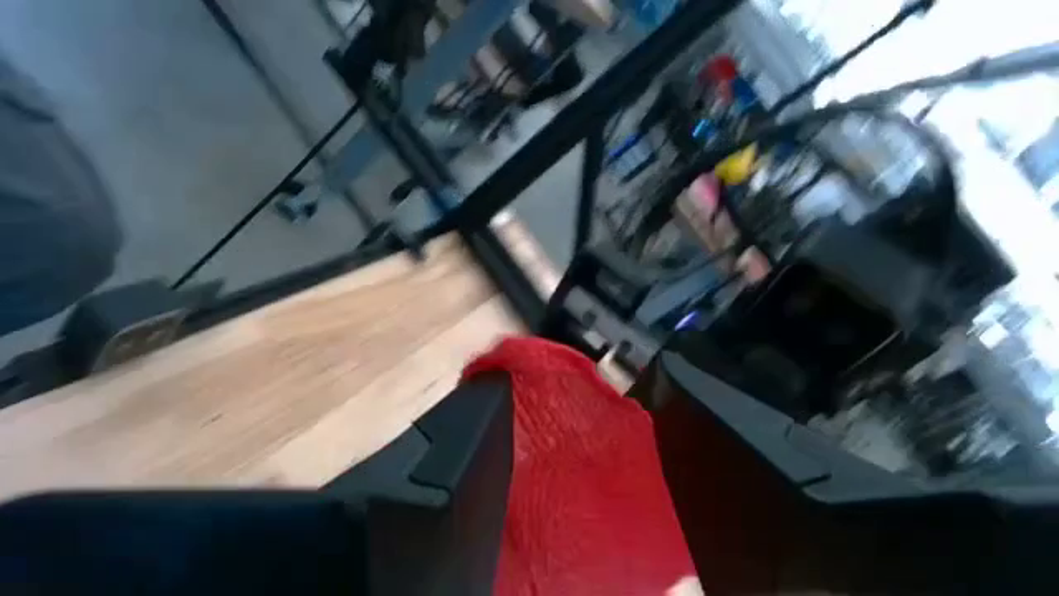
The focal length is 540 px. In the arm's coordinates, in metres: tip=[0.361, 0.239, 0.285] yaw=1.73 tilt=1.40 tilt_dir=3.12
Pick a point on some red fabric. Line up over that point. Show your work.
Red fabric: pixel (586, 422)
Going straight down, the gripper lands at: (560, 399)
Offset right in the image ~ 0.011 m
Offset up in the image ~ 0.002 m
Image right, in the arm's axes = (cos(yaw), sin(yaw)) = (cos(1.73), sin(1.73)) = (-0.159, 0.987)
Image up, in the arm's axes = (-sin(yaw), cos(yaw)) = (-0.987, -0.159)
Move = offset right * image right + offset up * image up = 0.011 * (-0.159, 0.987) + 0.002 * (-0.987, -0.159) = (-0.004, 0.011) m
New position = tip + move = (0.361, 0.239) + (-0.004, 0.011) = (0.357, 0.250) m
Length of the move = sqrt((-0.004)**2 + 0.011**2) = 0.012 m
Lined up already (within 0.02 m)? 0.012 < 0.02, so yes
